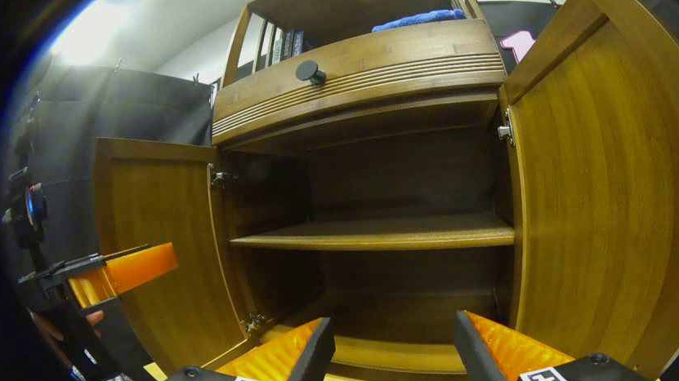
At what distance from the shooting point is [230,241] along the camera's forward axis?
0.465 metres

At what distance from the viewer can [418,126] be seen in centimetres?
46.2

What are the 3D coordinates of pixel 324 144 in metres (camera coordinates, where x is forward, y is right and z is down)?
(0.629, -0.038, -0.126)

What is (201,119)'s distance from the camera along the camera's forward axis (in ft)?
3.807

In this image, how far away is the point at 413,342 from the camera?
0.370 meters

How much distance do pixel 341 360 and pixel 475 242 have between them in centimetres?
31.7

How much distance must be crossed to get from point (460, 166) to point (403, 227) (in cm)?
24.5

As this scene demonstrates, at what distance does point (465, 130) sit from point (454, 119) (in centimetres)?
15.3

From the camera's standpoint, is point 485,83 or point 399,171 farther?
point 399,171

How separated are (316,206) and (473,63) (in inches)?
21.77

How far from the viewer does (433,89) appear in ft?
0.908

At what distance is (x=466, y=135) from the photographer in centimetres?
51.9

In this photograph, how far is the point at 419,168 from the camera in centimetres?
57.8

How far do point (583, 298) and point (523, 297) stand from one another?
12.9 centimetres

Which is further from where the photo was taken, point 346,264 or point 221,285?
point 346,264

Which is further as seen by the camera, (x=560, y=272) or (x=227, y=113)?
(x=227, y=113)

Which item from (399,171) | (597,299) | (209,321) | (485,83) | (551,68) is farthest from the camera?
(399,171)

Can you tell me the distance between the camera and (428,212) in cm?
56.9

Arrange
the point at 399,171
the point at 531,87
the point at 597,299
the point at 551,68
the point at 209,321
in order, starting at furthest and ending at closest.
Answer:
the point at 399,171 > the point at 209,321 > the point at 531,87 > the point at 551,68 > the point at 597,299

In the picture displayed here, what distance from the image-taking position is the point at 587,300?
0.270ft

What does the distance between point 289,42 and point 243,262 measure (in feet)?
2.103

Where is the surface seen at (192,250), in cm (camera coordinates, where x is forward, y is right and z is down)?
(40.3, -26.8, 11.2)

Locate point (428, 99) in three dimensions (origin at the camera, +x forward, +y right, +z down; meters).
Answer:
(0.288, 0.104, -0.128)
